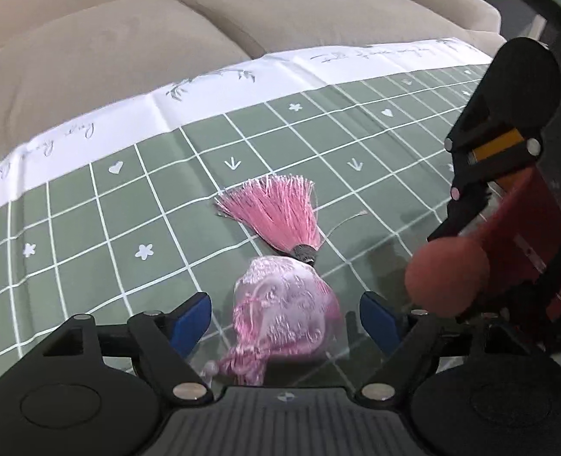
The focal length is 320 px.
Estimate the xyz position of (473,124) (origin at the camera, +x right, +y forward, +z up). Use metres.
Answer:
(0.097, 0.135, 0.052)

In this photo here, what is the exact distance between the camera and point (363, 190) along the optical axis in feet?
0.826

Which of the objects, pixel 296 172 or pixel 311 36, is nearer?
pixel 296 172

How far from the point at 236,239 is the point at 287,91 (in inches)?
7.86

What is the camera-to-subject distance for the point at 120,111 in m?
0.302

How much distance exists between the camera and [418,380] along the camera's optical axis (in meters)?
0.067

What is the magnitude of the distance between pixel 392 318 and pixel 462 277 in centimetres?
7.7

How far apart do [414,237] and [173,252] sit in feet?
0.569

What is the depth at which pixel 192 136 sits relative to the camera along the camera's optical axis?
10.98 inches

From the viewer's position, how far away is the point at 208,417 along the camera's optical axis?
0.174ft

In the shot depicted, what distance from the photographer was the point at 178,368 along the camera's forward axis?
0.070 m

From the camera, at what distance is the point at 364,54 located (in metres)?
0.422

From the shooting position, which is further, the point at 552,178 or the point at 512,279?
the point at 512,279

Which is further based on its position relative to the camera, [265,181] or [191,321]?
[265,181]

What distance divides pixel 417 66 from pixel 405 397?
0.497 m

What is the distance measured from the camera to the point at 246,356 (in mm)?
142

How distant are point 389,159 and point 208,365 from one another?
0.747 feet

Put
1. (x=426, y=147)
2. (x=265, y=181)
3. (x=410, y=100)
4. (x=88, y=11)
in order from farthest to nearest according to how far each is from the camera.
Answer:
(x=88, y=11) > (x=410, y=100) > (x=426, y=147) > (x=265, y=181)

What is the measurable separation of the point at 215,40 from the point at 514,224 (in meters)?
0.468

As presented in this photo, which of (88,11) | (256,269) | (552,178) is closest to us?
(552,178)

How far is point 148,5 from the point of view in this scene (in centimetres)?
54.6

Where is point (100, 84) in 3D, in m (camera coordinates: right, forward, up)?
(-0.233, 0.337, 0.183)

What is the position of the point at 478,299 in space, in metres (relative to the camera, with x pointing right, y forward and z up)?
(0.112, 0.155, -0.041)
